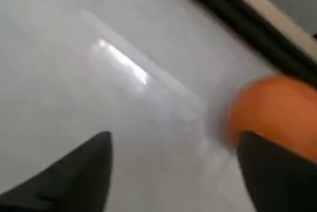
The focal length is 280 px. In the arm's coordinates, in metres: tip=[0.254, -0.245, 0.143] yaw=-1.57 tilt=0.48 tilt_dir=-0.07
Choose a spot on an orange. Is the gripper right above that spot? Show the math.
Orange: pixel (282, 116)
Where the gripper would land: (155, 136)
Error right in the picture ~ 0.092 m
Error up in the picture ~ 0.016 m
Picture right, in the arm's axes = (cos(yaw), sin(yaw)) = (cos(-1.57), sin(-1.57)) = (0.001, -1.000)
Picture up, in the arm's axes = (-sin(yaw), cos(yaw)) = (1.000, 0.001)
Move = error right * picture right + error up * picture up = 0.092 * (0.001, -1.000) + 0.016 * (1.000, 0.001) = (0.016, -0.092) m
Target = tip + move = (0.254, -0.245) + (0.016, -0.092) = (0.270, -0.337) m
Distance to move = sqrt(0.016**2 + (-0.092)**2) = 0.093 m
Lined up (within 0.02 m)? 0.093 >= 0.02, so no
